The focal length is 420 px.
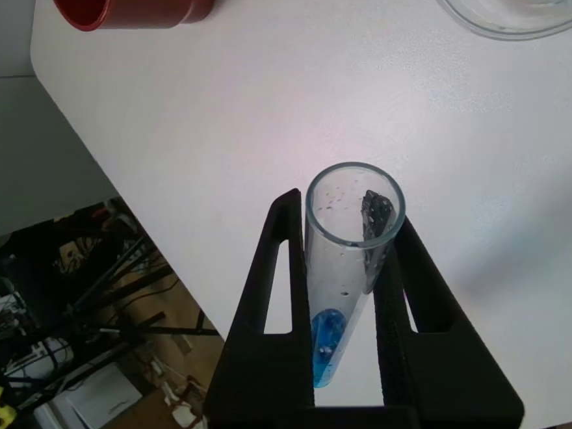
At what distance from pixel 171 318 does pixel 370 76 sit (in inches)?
84.21

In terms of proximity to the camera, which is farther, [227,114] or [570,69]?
[227,114]

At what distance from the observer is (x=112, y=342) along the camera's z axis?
8.263 ft

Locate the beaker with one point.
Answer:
[528,13]

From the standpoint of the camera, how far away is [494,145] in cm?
22.6

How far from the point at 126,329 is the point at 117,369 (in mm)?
1454

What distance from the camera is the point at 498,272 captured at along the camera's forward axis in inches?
9.65

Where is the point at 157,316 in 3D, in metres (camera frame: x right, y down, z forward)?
(-0.690, 0.551, 2.274)

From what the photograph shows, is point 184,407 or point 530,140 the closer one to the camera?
point 530,140

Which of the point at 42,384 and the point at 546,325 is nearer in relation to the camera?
the point at 546,325

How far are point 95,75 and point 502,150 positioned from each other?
0.41 m

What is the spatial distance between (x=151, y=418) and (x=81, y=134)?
2196mm

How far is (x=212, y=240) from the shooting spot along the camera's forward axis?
0.41 metres

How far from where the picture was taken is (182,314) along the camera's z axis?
2.10 m

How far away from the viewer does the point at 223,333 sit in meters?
0.46

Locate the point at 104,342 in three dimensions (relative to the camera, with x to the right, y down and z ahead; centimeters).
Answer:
(-107.0, 75.6, 250.1)

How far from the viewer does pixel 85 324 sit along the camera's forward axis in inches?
51.95

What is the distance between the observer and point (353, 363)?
1.136 ft
